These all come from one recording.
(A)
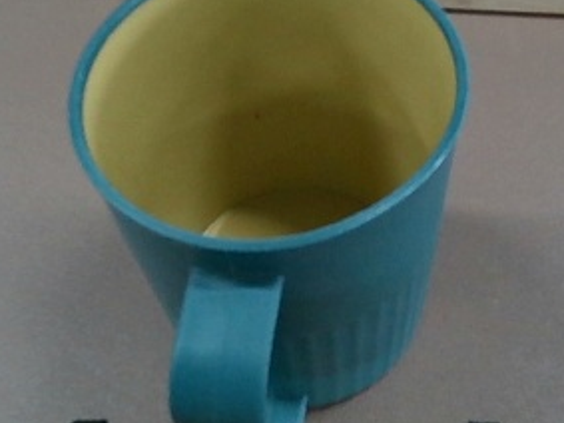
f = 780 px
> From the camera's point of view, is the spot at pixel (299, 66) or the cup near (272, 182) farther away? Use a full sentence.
Of the cup near (272, 182) and the spot at pixel (299, 66), the camera is farther from the cup near (272, 182).
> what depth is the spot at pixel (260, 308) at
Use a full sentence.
The distance from the camera to the spot at pixel (260, 308) comes out to 14cm.
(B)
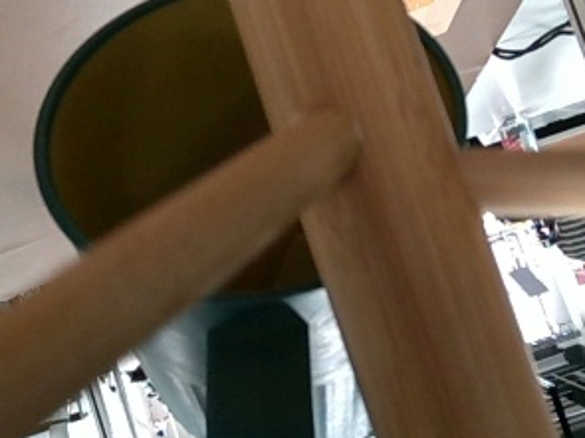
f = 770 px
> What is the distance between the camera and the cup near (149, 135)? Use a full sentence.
The cup near (149, 135) lies at roughly 16cm from the camera.
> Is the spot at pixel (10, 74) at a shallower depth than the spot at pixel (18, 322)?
No.
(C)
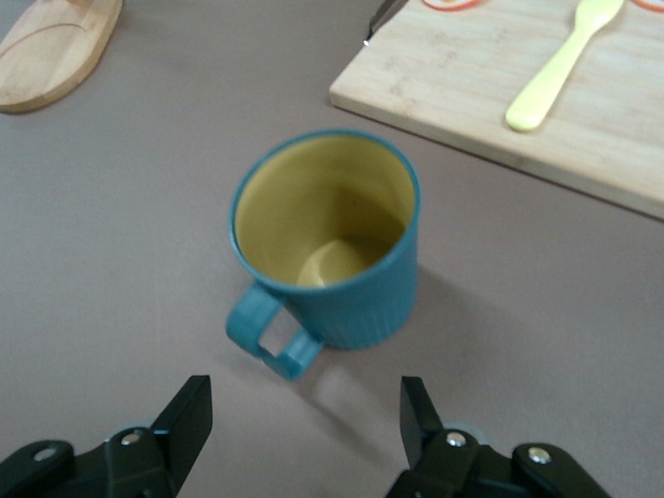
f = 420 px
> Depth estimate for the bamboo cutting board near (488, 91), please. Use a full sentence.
The distance between the lens and the bamboo cutting board near (488, 91) is 29cm.
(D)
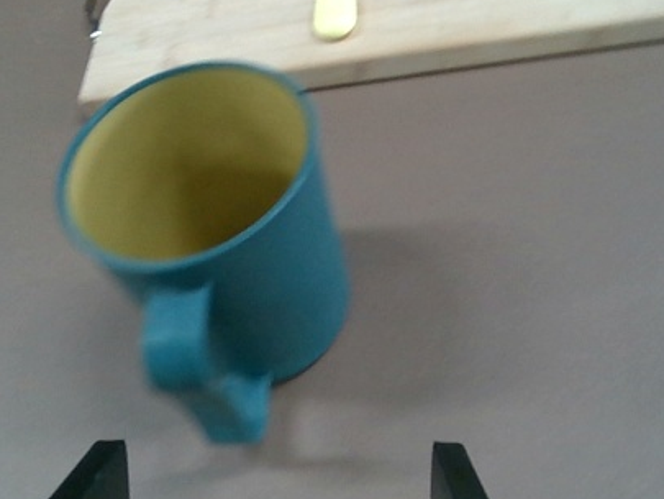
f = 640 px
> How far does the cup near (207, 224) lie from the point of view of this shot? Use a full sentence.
The cup near (207, 224) lies at roughly 27cm from the camera.
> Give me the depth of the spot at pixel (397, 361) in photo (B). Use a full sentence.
The distance from the camera to the spot at pixel (397, 361) in photo (B) comes out to 10cm.
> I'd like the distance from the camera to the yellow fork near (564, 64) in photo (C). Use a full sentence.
Along the camera's viewing axis, the yellow fork near (564, 64) in photo (C) is 28cm out.
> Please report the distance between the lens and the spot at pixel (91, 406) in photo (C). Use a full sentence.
The spot at pixel (91, 406) in photo (C) is at a depth of 25cm.
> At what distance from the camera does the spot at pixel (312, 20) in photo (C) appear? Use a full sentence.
The spot at pixel (312, 20) in photo (C) appears at a camera distance of 40cm.
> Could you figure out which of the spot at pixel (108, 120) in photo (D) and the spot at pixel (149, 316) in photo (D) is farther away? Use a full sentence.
Measured from the camera, the farther of the spot at pixel (108, 120) in photo (D) and the spot at pixel (149, 316) in photo (D) is the spot at pixel (108, 120) in photo (D).
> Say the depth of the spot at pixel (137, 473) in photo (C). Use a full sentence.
The spot at pixel (137, 473) in photo (C) lies at roughly 9cm from the camera.
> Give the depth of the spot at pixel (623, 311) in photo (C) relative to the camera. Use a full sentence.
The camera is separated from the spot at pixel (623, 311) in photo (C) by 22cm.
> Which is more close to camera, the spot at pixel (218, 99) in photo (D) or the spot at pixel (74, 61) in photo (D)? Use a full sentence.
Between the spot at pixel (218, 99) in photo (D) and the spot at pixel (74, 61) in photo (D), the lens is nearest to the spot at pixel (218, 99) in photo (D).
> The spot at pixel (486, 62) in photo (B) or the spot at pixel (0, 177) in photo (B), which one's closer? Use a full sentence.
Between the spot at pixel (0, 177) in photo (B) and the spot at pixel (486, 62) in photo (B), the one closer to the camera is the spot at pixel (0, 177) in photo (B).
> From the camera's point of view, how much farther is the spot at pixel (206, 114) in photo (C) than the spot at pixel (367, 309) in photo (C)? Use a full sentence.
Compared with the spot at pixel (367, 309) in photo (C), the spot at pixel (206, 114) in photo (C) is farther from the lens by 18cm.
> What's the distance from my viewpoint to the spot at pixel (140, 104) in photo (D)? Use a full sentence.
Relative to the camera, the spot at pixel (140, 104) in photo (D) sits at a depth of 22cm.
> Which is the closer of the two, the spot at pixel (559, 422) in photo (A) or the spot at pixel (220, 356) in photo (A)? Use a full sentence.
In the comparison between the spot at pixel (559, 422) in photo (A) and the spot at pixel (220, 356) in photo (A), the closer to the camera is the spot at pixel (220, 356) in photo (A).
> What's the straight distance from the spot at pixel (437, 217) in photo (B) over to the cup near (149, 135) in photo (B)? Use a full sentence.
The distance separating the spot at pixel (437, 217) in photo (B) and the cup near (149, 135) in photo (B) is roughly 8cm.
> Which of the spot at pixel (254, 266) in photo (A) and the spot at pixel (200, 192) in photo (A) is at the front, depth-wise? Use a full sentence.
Between the spot at pixel (254, 266) in photo (A) and the spot at pixel (200, 192) in photo (A), the one more in the foreground is the spot at pixel (254, 266) in photo (A).
